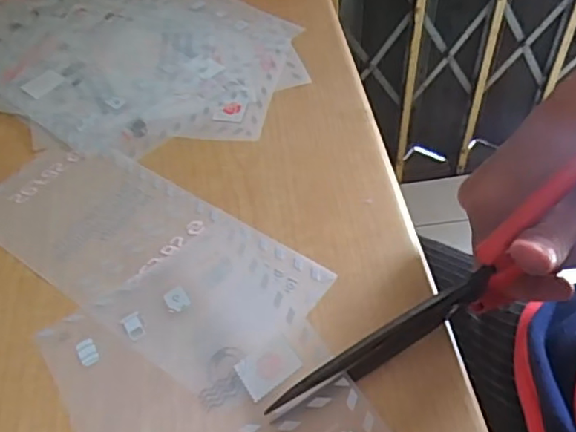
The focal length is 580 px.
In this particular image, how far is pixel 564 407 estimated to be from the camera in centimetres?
39.5

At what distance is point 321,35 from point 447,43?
0.763 meters

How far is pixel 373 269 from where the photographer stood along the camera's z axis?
0.315 m

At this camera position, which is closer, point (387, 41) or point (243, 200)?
point (243, 200)

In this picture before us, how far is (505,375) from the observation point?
0.485 meters

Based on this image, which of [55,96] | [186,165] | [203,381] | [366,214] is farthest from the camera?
[55,96]

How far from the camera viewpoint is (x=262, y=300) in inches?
11.56

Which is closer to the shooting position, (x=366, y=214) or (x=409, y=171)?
(x=366, y=214)

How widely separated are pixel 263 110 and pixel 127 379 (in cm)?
20.6

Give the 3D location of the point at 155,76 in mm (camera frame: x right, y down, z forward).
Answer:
(-98, -104, 431)

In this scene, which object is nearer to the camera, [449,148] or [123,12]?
[123,12]

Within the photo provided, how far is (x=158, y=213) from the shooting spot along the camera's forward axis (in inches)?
13.72

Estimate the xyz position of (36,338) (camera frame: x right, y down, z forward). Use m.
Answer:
(-0.129, 0.063, 0.296)

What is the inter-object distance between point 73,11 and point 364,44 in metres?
0.710

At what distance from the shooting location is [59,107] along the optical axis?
1.349ft

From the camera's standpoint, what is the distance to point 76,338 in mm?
294

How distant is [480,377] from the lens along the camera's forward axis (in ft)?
1.623

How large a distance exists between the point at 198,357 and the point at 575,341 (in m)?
0.290

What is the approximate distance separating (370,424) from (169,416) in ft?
0.299

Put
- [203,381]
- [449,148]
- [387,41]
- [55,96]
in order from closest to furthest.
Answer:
1. [203,381]
2. [55,96]
3. [387,41]
4. [449,148]

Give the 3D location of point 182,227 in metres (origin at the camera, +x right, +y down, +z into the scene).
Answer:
(-0.062, 0.007, 0.339)

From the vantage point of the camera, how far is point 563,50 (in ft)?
3.967

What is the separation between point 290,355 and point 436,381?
0.069 m
